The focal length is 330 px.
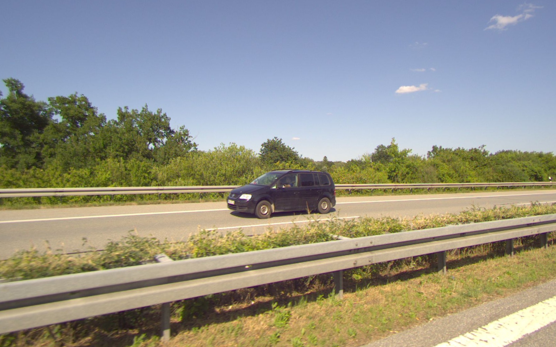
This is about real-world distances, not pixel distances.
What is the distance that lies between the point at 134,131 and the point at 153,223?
3584 centimetres

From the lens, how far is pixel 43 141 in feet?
172

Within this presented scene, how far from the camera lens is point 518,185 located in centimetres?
3227

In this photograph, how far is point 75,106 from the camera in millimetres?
51596

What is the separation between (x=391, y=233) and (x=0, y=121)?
60.9 m

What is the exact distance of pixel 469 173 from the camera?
3474cm

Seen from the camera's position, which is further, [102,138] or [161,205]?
[102,138]

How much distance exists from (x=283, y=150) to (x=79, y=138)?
28.2 metres

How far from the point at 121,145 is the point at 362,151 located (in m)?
28.7

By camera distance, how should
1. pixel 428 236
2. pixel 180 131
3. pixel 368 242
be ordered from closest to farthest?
pixel 368 242 → pixel 428 236 → pixel 180 131

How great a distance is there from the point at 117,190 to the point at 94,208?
2351 mm

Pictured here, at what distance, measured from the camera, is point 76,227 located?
8890 mm

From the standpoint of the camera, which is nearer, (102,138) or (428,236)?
(428,236)

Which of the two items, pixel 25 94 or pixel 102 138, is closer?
pixel 102 138

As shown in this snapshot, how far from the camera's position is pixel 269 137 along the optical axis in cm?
5355

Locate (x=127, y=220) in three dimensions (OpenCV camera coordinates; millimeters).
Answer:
(-4592, 1377, 10057)

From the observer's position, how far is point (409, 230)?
4.03 m

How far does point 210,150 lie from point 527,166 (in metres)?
38.4

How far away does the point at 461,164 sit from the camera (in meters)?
35.9

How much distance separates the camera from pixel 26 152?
50118mm

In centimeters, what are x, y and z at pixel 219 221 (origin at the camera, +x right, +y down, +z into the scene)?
(-178, 141, 1012)

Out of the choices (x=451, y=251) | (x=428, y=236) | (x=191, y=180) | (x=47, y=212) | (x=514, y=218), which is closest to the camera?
(x=428, y=236)

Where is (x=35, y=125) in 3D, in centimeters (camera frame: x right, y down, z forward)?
(-3979, -751, 5337)
